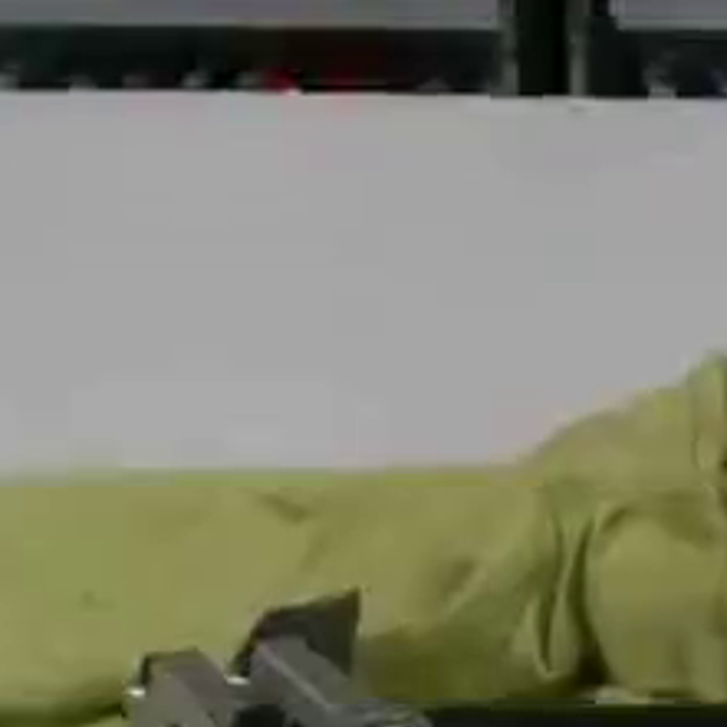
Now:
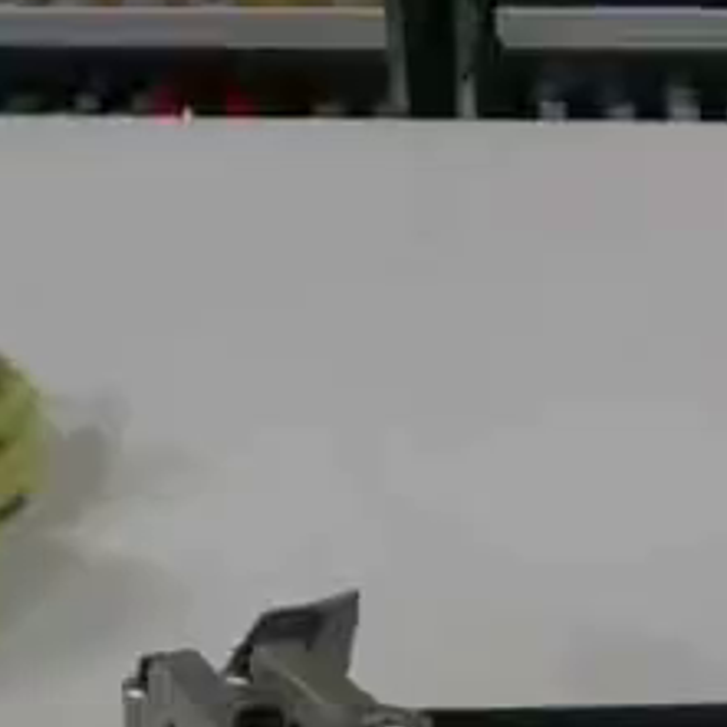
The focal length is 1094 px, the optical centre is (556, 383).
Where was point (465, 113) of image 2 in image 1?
[574, 93]
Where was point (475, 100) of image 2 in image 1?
[586, 81]
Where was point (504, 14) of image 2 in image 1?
out of view
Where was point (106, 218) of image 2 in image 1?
[222, 199]
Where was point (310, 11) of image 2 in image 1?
out of view
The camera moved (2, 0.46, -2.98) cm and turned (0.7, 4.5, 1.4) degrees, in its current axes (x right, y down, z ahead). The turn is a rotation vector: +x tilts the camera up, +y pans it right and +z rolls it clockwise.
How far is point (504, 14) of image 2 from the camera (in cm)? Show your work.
In image 1: out of view, so can't triangulate
Depth by eye ≈ 106.2 cm
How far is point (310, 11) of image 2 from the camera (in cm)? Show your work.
In image 1: out of view, so can't triangulate
Depth by eye ≈ 107.4 cm
